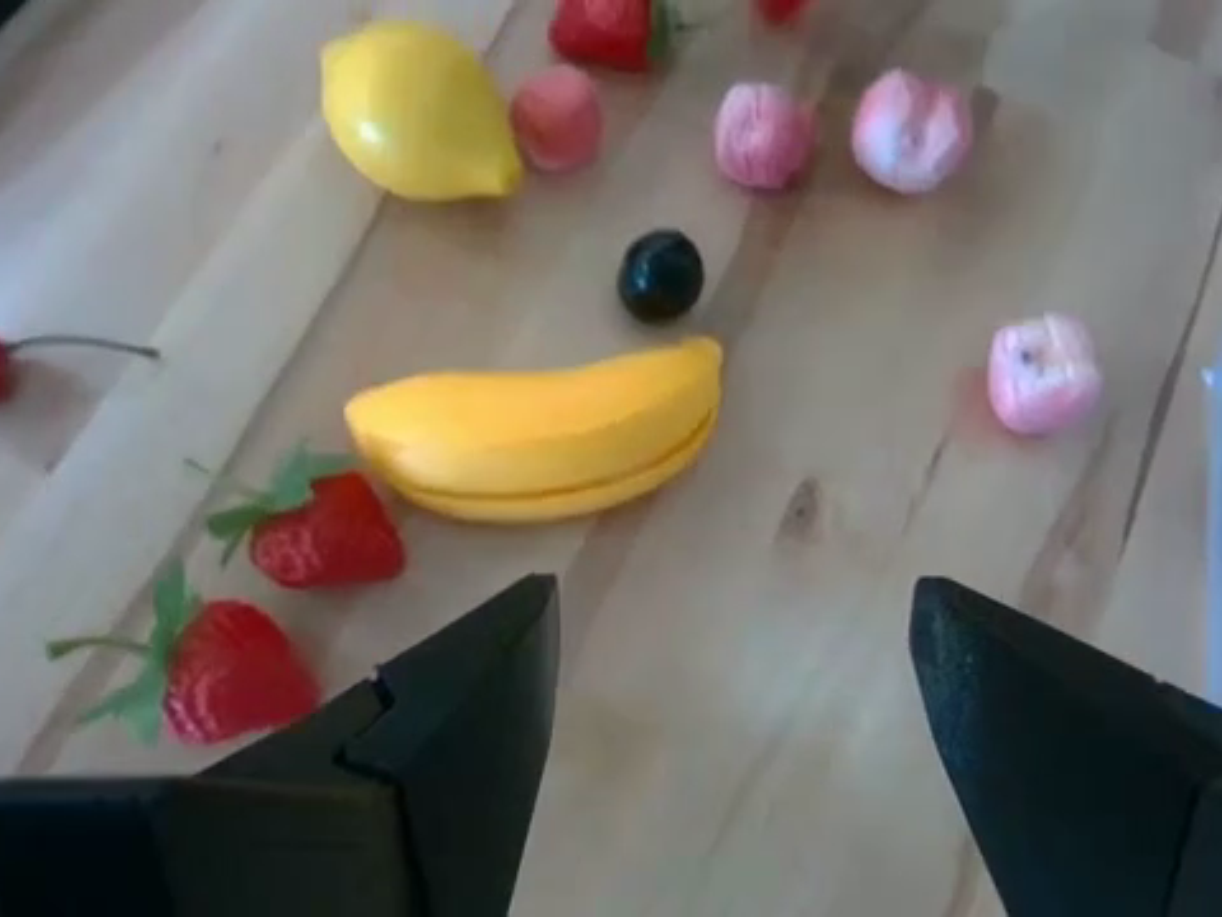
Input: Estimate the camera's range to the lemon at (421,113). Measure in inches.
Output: ~8in.
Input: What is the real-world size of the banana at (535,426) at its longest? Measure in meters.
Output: ~0.09m.
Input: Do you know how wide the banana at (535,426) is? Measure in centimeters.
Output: ~4cm.
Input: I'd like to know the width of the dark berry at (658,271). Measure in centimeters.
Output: ~2cm.
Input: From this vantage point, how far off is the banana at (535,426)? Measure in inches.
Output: ~8in.
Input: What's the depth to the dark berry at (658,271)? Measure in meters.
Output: ~0.22m.
